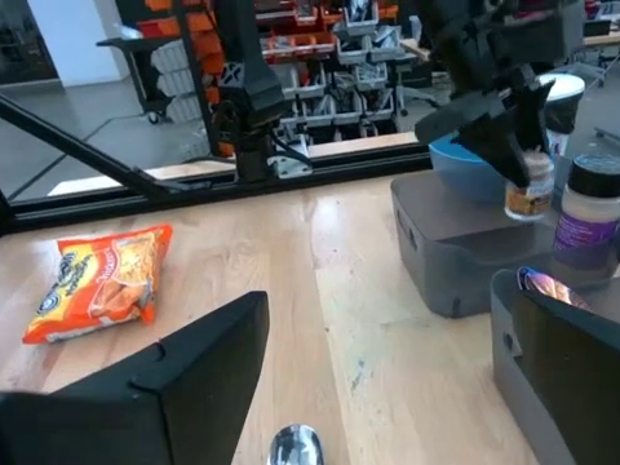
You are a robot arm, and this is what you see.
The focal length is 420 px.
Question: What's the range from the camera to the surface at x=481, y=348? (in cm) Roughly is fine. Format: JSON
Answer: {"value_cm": 32}

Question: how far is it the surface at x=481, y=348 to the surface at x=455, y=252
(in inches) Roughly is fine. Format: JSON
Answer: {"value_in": 3}

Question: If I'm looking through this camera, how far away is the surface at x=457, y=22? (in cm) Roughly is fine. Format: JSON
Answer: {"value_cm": 33}

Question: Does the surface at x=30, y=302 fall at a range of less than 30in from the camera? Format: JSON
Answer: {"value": true}

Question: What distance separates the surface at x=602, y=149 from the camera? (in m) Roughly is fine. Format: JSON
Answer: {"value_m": 2.59}

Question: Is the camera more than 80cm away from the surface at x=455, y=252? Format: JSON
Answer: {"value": false}

